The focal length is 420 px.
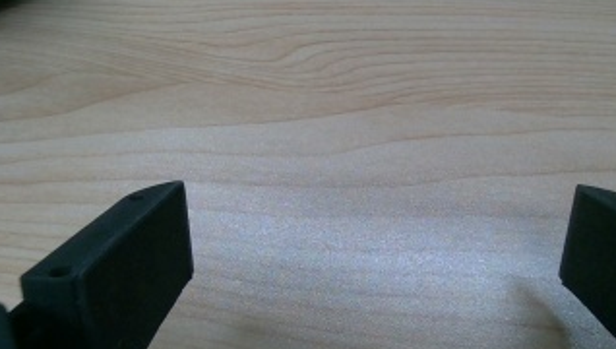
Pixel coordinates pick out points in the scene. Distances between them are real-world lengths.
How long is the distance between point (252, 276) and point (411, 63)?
0.07 metres

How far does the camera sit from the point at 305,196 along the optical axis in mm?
91

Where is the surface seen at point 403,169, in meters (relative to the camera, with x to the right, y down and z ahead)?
(0.021, -0.001, 0.092)

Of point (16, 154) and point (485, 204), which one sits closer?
point (485, 204)

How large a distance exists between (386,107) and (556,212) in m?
0.04

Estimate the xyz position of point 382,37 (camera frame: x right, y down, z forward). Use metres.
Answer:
(0.021, -0.039, 0.119)

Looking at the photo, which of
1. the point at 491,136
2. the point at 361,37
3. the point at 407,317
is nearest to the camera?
the point at 407,317

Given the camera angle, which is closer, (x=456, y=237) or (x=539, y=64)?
(x=456, y=237)

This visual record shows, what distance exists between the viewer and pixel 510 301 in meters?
0.07

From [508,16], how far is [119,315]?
4.81 inches

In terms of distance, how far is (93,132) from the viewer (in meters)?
0.11

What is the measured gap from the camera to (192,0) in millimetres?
140

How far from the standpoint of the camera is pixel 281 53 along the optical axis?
0.12 meters

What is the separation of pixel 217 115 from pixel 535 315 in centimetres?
8.3

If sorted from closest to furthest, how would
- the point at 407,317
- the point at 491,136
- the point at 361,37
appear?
the point at 407,317
the point at 491,136
the point at 361,37

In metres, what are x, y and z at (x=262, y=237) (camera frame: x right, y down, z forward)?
(-0.009, 0.013, 0.087)

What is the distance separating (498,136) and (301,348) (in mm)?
63

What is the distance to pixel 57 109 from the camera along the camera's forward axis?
0.12 metres

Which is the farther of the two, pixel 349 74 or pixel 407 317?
pixel 349 74

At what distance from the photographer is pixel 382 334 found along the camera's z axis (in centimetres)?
7.3

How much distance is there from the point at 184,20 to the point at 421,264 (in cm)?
10.4

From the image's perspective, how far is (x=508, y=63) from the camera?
10.7 centimetres

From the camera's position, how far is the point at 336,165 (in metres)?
0.10
